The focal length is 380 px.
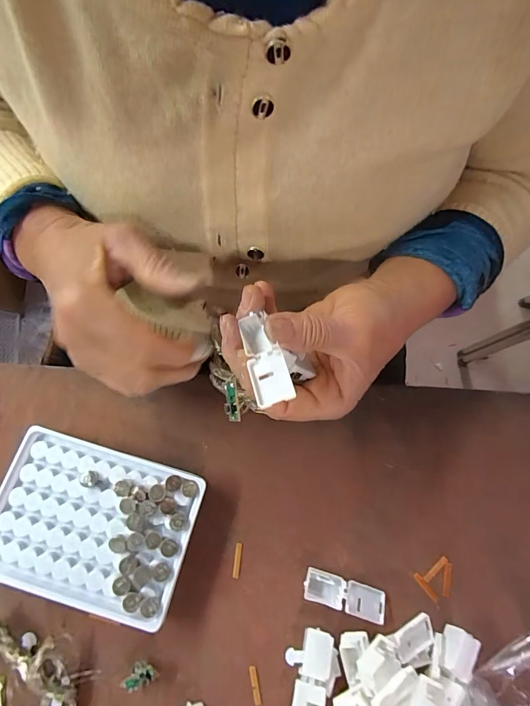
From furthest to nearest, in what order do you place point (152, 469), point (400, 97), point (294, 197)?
1. point (152, 469)
2. point (294, 197)
3. point (400, 97)

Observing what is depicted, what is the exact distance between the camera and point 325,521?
273mm

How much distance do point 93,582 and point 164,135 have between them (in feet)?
0.90

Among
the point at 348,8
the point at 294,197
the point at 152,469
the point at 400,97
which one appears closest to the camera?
the point at 348,8

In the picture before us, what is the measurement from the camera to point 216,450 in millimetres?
286

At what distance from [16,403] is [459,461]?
34.7 centimetres

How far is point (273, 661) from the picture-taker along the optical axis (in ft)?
0.82

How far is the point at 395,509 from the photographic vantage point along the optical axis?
0.28 metres

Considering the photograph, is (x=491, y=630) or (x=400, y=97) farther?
(x=491, y=630)

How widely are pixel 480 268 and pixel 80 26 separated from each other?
269 millimetres

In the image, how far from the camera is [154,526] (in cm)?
25.4

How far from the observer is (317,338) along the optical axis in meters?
0.21

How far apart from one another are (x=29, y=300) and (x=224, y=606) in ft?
3.00

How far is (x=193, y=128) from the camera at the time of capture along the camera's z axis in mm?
207

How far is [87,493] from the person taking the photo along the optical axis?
255 millimetres

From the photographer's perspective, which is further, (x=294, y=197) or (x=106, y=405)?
(x=106, y=405)

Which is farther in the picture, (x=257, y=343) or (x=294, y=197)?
(x=294, y=197)

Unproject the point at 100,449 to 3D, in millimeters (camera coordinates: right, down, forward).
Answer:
(-117, 69, 269)

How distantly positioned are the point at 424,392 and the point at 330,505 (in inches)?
4.62

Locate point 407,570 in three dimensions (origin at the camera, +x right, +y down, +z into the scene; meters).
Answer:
(0.102, 0.155, 0.269)

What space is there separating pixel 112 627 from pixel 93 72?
332 mm

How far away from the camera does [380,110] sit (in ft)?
0.67

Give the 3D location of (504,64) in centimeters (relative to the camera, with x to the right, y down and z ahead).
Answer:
(11.8, -14.2, 18.8)
